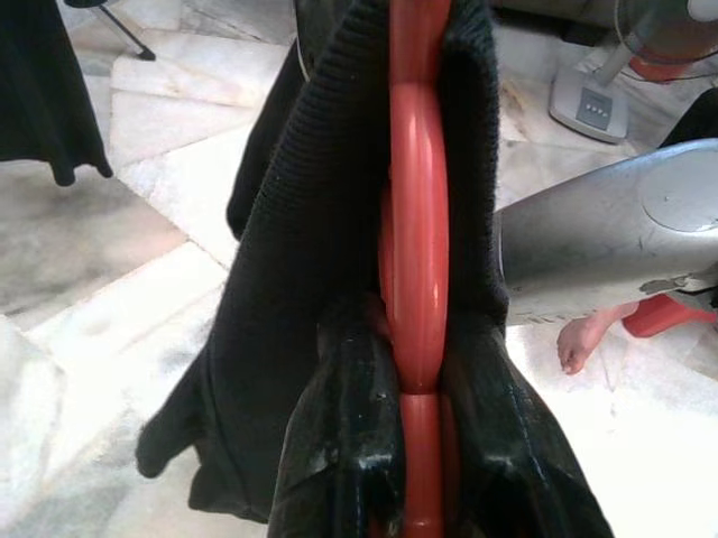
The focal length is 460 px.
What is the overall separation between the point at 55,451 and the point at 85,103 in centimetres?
55.0

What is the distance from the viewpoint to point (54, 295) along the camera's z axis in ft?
2.67

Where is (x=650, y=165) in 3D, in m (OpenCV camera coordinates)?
(0.167, -0.062, 0.262)

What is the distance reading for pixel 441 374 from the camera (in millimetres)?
72

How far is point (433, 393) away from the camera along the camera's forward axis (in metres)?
0.07

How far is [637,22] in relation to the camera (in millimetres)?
1114

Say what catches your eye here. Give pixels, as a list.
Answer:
- red hanger (419,280)

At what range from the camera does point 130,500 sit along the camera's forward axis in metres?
0.69

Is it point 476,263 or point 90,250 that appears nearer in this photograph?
point 476,263

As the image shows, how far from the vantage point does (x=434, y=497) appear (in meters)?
0.07

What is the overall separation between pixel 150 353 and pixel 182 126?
0.54 metres

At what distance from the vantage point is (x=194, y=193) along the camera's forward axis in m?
0.96

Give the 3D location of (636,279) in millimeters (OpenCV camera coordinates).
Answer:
(157, 4, 259)

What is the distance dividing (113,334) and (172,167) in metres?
0.39

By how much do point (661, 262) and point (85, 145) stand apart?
868 millimetres

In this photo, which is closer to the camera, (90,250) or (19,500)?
(19,500)

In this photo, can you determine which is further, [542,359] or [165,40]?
[165,40]

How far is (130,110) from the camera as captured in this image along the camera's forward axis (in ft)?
3.40
